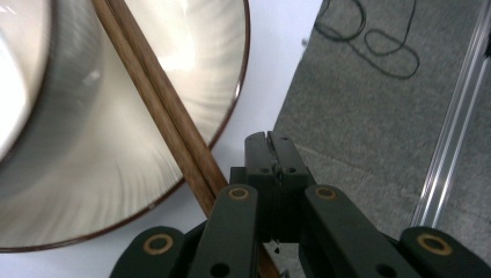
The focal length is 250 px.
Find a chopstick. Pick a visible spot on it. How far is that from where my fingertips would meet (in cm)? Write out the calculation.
Where the fingertips would meet: pixel (265, 153), depth ≈ 11.2 cm
Chopstick: pixel (190, 151), depth ≈ 8.7 cm
Ahead = object depth - fingertip depth = 8.7 - 11.2 = -2.5 cm
Right of the fingertips ≈ -2.8 cm
Down from the fingertips ≈ -0.2 cm
Distance = √(ahead² + right² + down²) = √((-2.5)² + (-2.8)² + (-0.2)²) = 3.8 cm
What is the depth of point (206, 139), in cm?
9.0
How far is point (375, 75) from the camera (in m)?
0.846
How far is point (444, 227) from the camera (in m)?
0.842
